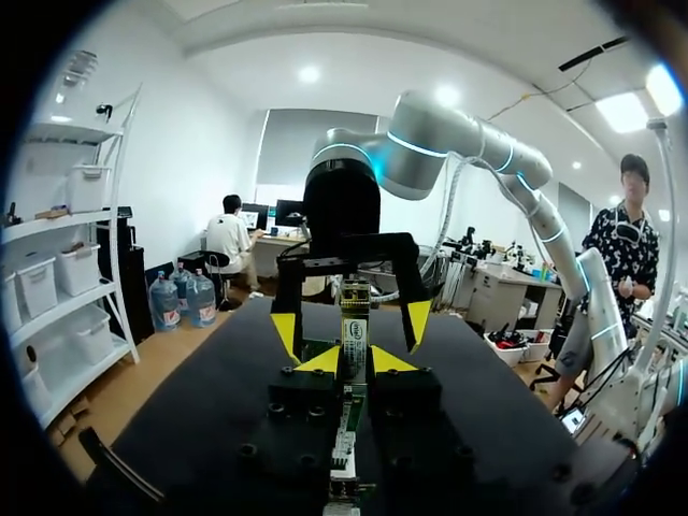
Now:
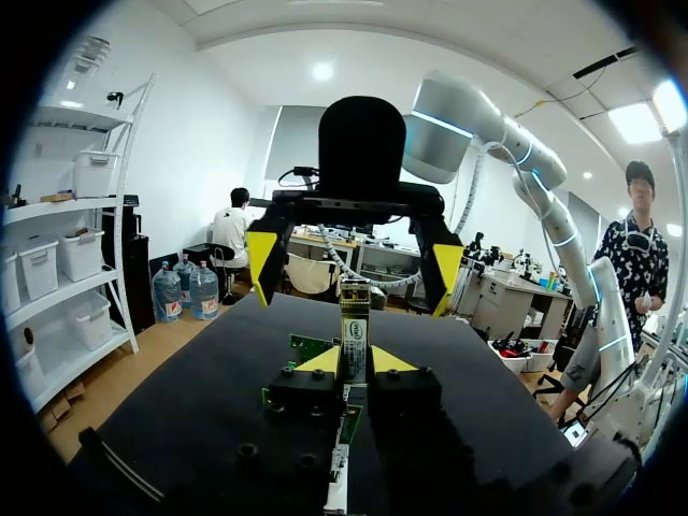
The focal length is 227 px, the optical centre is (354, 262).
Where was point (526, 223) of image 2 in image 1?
[516, 215]
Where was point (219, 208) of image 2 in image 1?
[213, 215]
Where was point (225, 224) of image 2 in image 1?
[219, 230]
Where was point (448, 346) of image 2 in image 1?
[443, 341]
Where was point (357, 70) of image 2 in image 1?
[344, 71]
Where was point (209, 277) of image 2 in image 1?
[205, 285]
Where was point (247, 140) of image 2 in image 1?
[237, 145]
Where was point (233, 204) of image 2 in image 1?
[226, 211]
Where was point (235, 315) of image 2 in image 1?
[239, 322]
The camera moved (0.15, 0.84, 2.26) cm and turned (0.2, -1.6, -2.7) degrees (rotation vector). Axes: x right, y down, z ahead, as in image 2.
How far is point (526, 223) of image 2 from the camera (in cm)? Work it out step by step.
Match in image 1: (516, 215)
Lens distortion: too large to triangulate
Depth ≈ 270.1 cm
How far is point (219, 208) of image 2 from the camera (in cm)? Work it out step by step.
Match in image 1: (213, 215)
Lens distortion: too large to triangulate
Depth ≈ 251.0 cm
